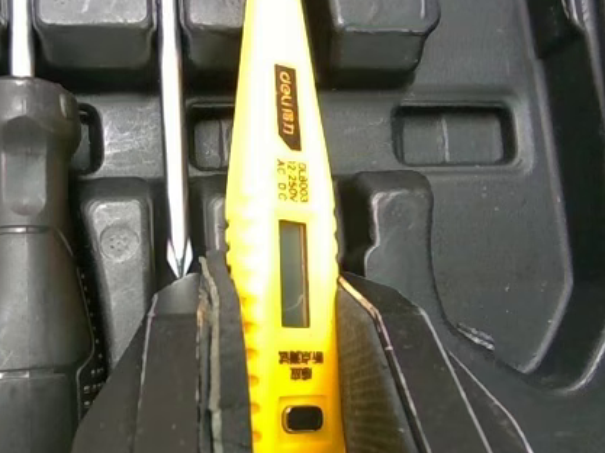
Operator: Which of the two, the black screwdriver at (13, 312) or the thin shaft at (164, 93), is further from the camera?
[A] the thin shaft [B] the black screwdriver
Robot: [A] the thin shaft
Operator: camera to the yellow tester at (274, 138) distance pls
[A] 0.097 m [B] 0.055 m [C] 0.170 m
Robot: [A] 0.097 m
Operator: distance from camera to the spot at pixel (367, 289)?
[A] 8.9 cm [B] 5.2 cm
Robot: [A] 8.9 cm
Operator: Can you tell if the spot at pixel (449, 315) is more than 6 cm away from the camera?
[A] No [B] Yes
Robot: [B] Yes
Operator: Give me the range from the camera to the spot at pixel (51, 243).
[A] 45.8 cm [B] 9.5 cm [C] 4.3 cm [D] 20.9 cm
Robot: [B] 9.5 cm
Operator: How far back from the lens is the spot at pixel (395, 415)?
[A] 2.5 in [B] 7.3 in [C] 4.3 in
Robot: [A] 2.5 in
